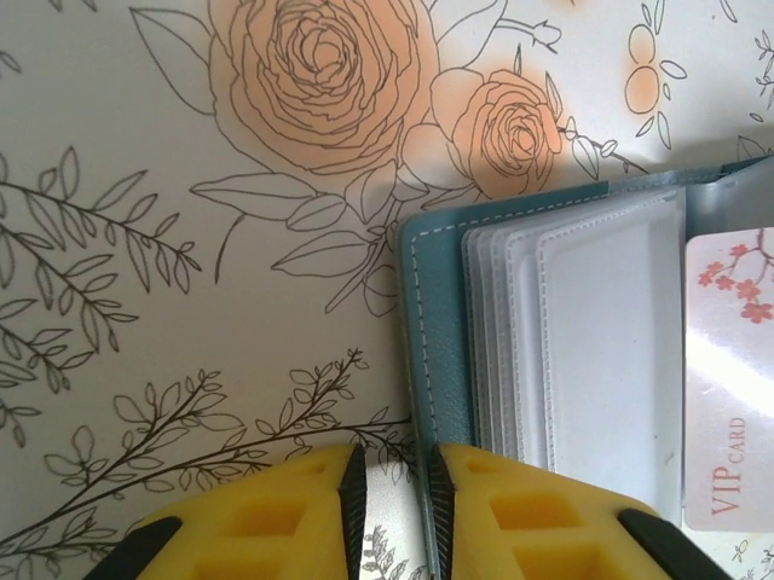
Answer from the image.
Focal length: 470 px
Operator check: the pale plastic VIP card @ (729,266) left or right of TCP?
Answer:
The side of the gripper that the pale plastic VIP card is on is the right.
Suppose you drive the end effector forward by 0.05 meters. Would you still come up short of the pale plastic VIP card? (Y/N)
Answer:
N
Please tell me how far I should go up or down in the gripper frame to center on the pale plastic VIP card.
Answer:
To line the gripper up with the pale plastic VIP card in its own frame, it must move 0.030 meters up.
